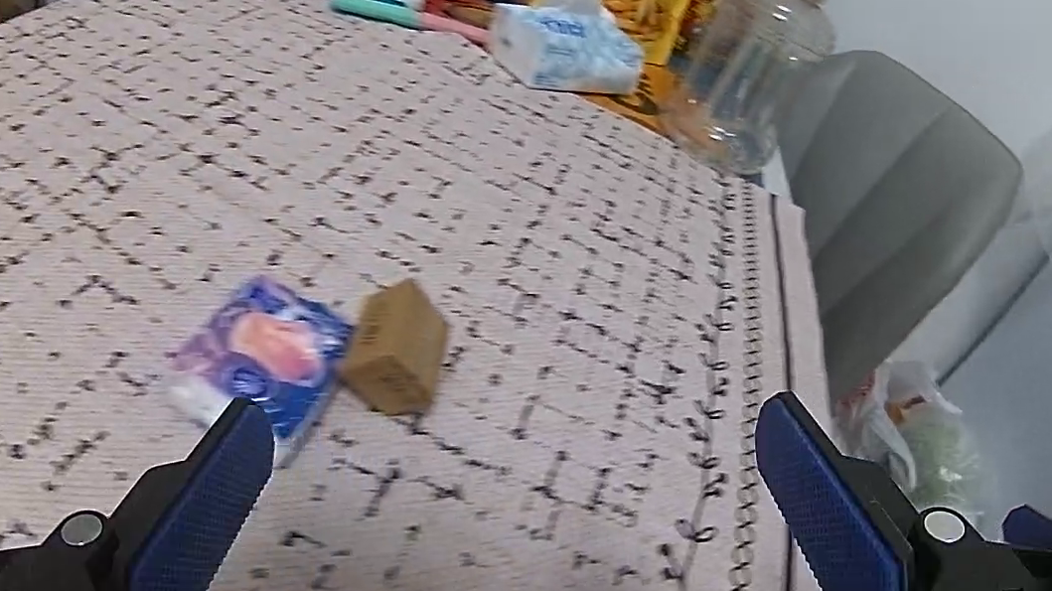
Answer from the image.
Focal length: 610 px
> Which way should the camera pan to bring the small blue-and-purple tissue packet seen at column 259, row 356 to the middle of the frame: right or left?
left
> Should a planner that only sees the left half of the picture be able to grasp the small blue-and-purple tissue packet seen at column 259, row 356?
yes
